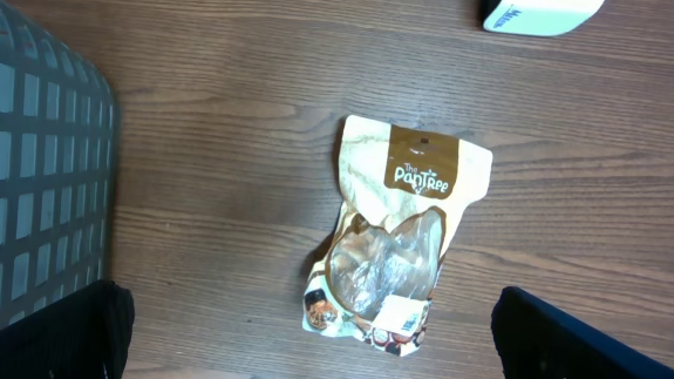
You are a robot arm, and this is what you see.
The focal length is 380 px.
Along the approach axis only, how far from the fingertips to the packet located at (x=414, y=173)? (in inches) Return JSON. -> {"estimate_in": 9.6}
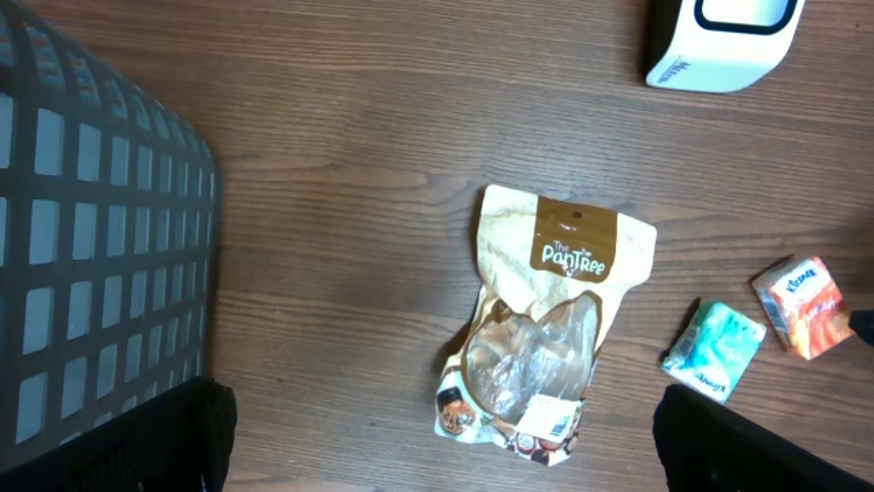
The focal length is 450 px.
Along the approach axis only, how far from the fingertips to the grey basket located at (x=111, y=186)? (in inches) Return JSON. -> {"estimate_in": 5.7}
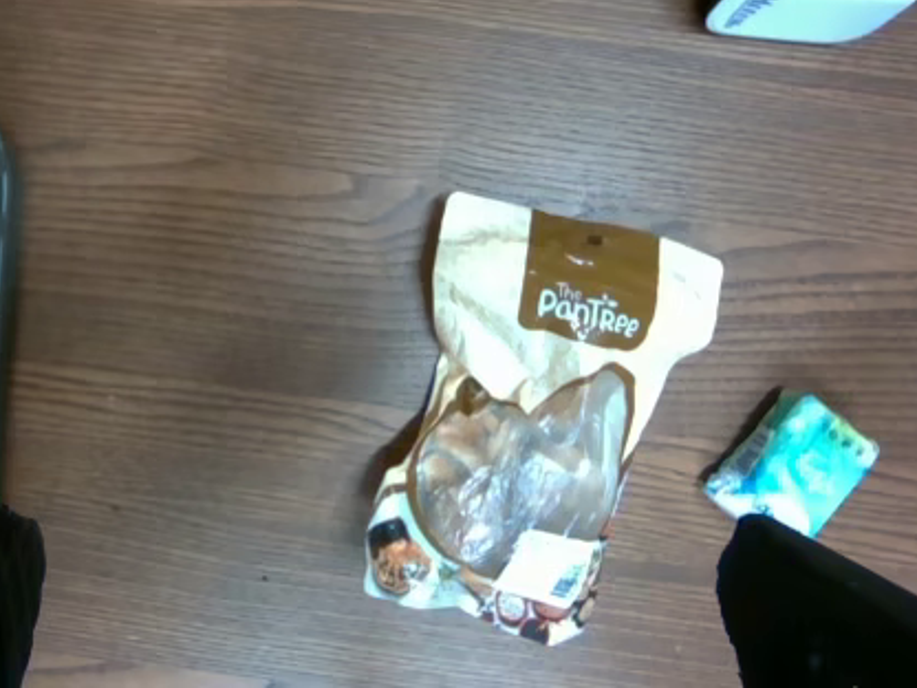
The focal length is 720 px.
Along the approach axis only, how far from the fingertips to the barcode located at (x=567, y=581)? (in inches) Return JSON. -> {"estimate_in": 7.8}
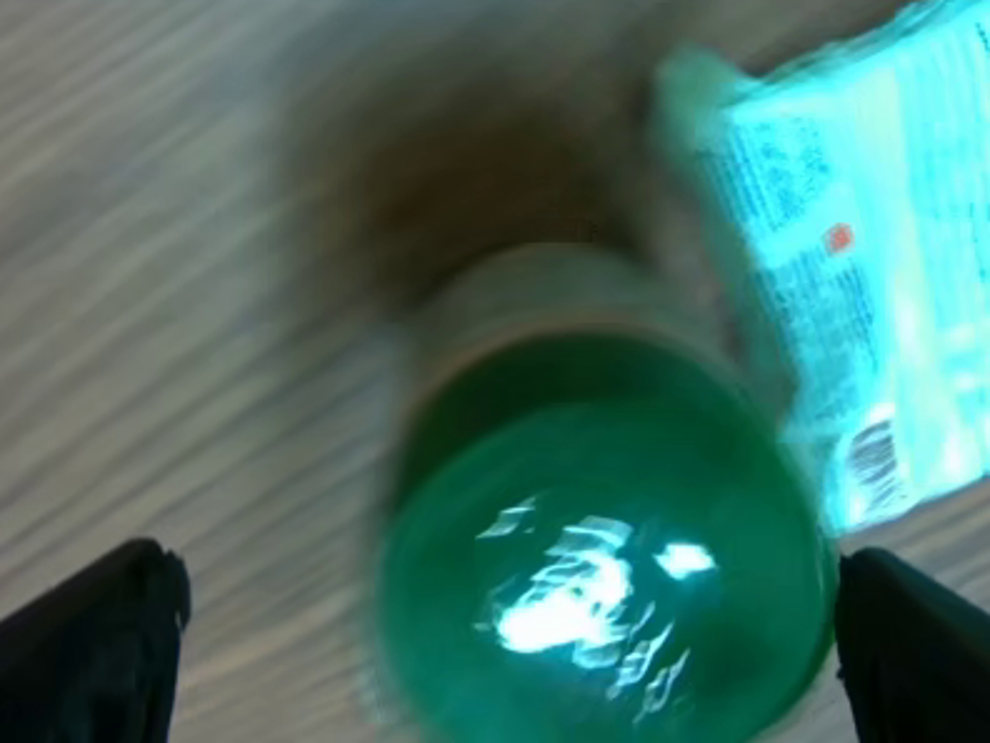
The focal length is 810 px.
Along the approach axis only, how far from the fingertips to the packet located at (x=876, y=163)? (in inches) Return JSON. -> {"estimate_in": 3.0}
